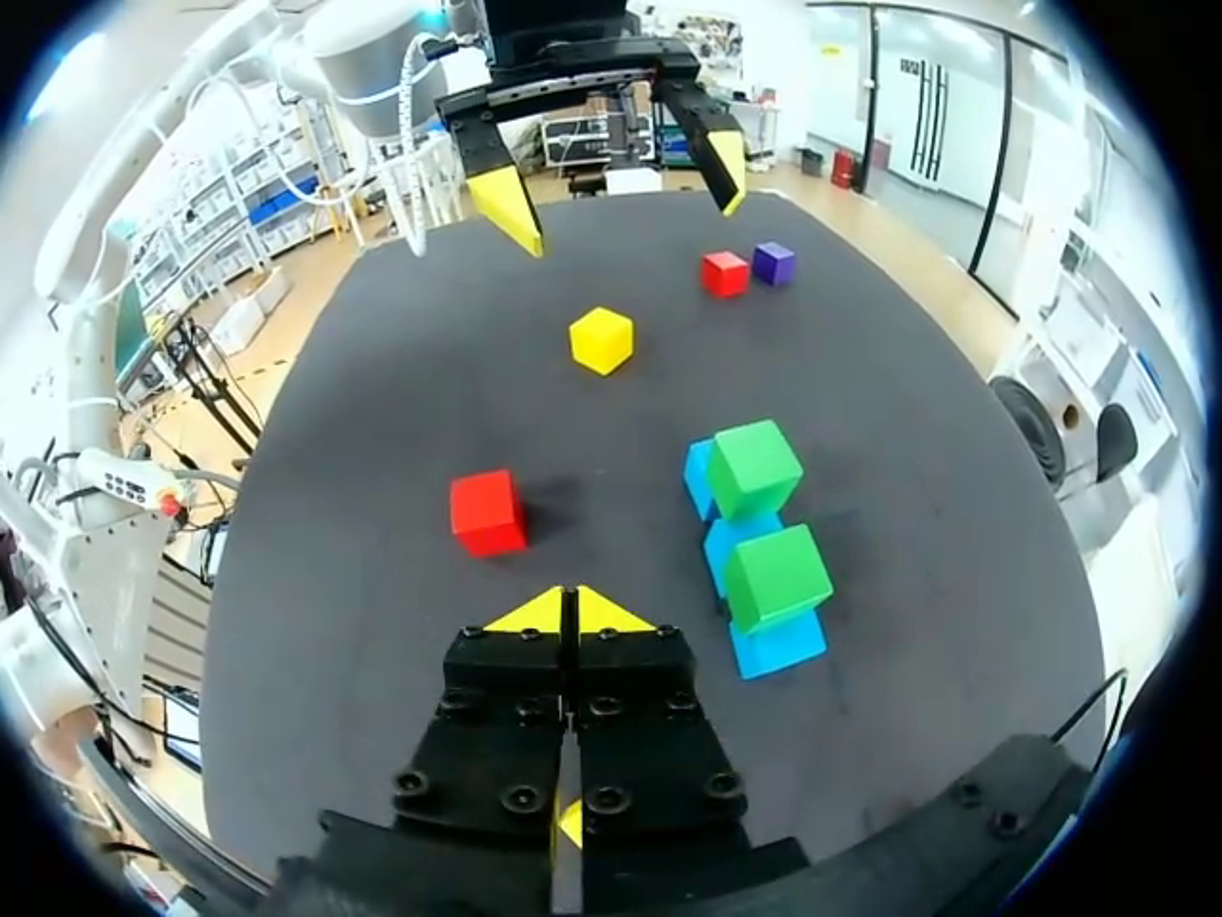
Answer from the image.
<question>Sorting the purple cube seen at x=774, y=262 and the red cube seen at x=485, y=507 by pixel x in descending order, which comes first, the purple cube seen at x=774, y=262 or the red cube seen at x=485, y=507?</question>
<answer>the purple cube</answer>
<question>Viewing this photo on a small screen that starts at the top and scrolls down, which of the purple cube seen at x=774, y=262 or the green cube seen at x=778, y=581 comes into view first?</question>
<answer>the purple cube</answer>
<question>Would a block dropped immediately to the image-right of the purple cube seen at x=774, y=262 crowd the space between the purple cube seen at x=774, y=262 and the red cube seen at x=485, y=507?</question>
<answer>no</answer>
<question>If both were the same real size, which would look smaller in the photo: the green cube seen at x=778, y=581 or the yellow cube seen at x=600, y=335?</question>
<answer>the yellow cube</answer>
